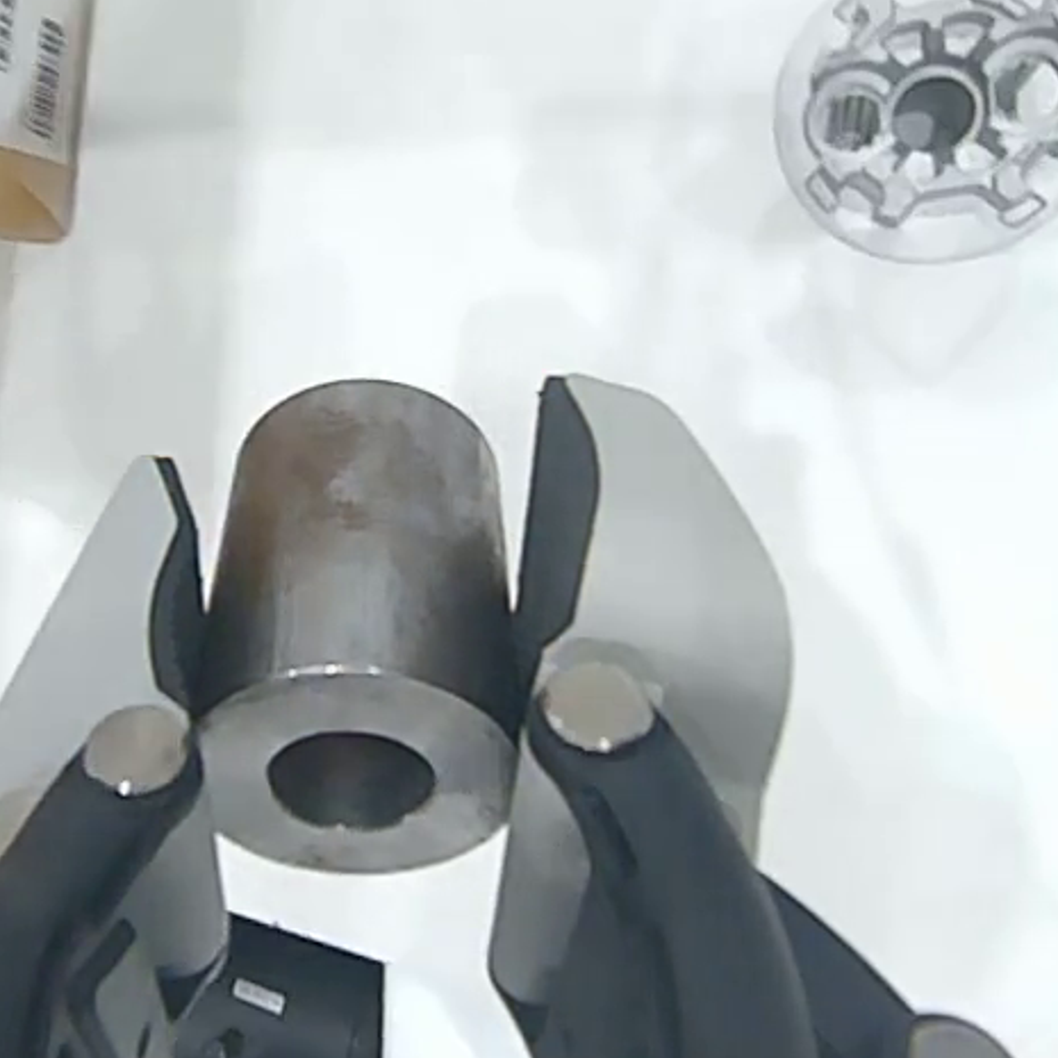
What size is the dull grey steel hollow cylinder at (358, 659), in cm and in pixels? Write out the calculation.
Physical size ≈ 5.2 cm
Endpoints: (358, 383), (358, 872)
Apparent size = 872 − 383 = 489 px
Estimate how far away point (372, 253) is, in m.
0.311
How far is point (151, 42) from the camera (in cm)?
33.3
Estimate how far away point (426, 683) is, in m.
0.103
